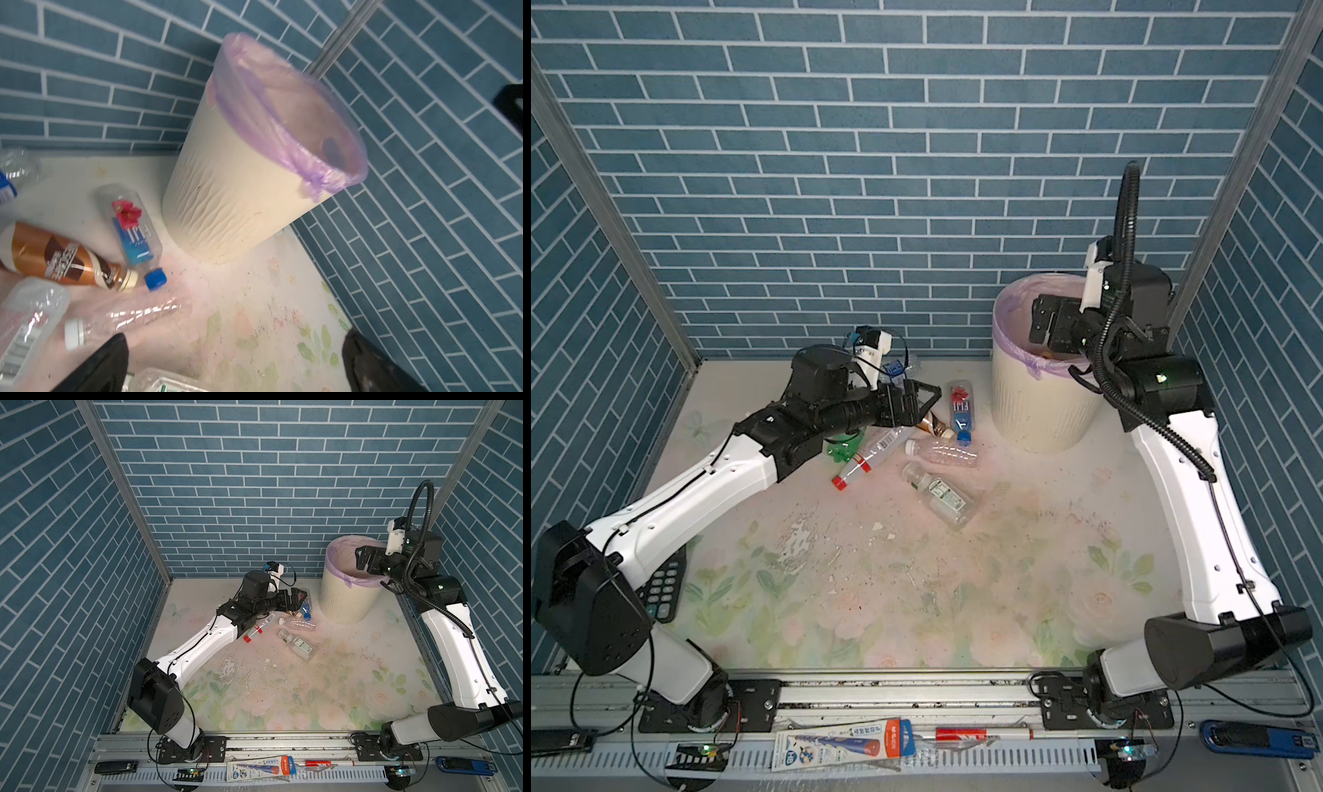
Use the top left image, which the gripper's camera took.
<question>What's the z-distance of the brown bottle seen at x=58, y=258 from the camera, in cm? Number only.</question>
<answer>27.6</answer>
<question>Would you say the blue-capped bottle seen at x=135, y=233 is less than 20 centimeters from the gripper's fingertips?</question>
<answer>no</answer>
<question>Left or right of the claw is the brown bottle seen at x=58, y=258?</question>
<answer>left</answer>
